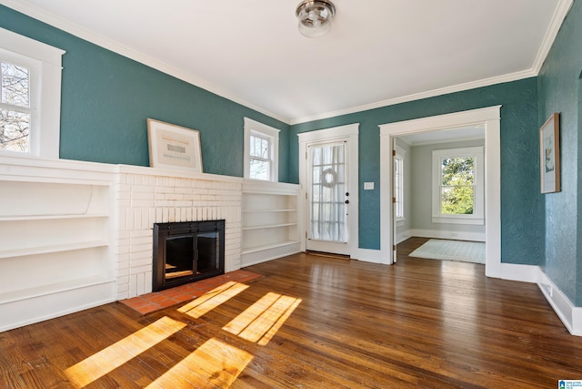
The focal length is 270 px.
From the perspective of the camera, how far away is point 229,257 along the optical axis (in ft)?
12.5

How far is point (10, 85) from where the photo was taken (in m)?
2.37

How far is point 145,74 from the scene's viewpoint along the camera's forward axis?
3.25 m

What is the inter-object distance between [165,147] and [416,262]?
424 cm

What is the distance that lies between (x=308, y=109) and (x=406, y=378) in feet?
14.2

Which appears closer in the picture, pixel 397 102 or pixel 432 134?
pixel 397 102

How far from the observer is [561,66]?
2479 millimetres

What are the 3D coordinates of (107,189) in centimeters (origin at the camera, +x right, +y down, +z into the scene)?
(-185, -6, 274)

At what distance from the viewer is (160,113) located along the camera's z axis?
133 inches

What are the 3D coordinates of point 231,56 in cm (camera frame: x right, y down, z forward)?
(-70, -162, 317)

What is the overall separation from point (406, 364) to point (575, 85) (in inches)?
98.3

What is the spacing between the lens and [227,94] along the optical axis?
4258 mm

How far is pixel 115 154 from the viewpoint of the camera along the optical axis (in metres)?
2.95

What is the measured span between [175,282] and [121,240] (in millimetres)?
795

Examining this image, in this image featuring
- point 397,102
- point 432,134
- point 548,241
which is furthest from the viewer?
point 432,134

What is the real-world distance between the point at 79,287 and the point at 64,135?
1.43 meters

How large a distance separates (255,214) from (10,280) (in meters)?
3.09

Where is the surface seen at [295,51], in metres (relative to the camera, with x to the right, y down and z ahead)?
(0.05, -1.60, 3.04)

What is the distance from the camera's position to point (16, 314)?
2123 millimetres

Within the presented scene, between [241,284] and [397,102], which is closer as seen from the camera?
[241,284]

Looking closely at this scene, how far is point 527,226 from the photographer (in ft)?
11.3

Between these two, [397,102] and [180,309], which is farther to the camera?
[397,102]

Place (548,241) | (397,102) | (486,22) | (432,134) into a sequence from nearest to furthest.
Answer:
(486,22)
(548,241)
(397,102)
(432,134)
